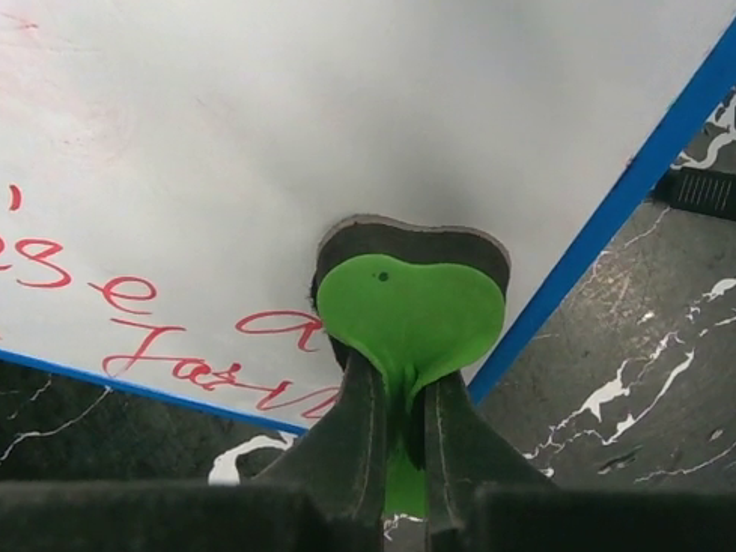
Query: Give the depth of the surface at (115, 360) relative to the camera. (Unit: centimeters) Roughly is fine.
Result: Around 21 centimeters.
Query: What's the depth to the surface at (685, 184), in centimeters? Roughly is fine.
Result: Looks like 19 centimeters.
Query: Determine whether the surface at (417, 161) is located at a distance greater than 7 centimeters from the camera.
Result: Yes.
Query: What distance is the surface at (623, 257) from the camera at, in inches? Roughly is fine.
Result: Approximately 8 inches.
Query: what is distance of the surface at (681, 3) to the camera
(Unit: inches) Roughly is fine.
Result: Maybe 3 inches.
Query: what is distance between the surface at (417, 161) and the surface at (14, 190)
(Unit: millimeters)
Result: Straight line: 93 millimeters.
